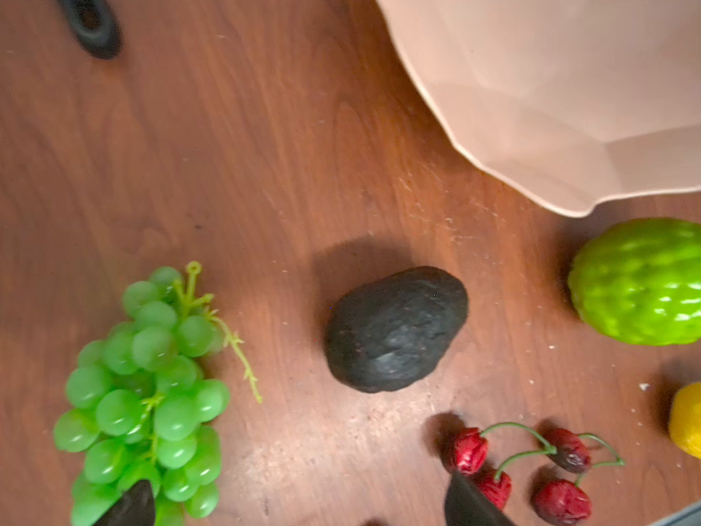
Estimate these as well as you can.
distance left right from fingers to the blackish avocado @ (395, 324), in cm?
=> Right 4.9 cm.
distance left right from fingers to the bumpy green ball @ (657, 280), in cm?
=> Right 20.3 cm.
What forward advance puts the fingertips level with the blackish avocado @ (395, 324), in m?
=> 0.088 m.
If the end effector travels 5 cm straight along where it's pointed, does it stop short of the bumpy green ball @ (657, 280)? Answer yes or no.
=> Yes.
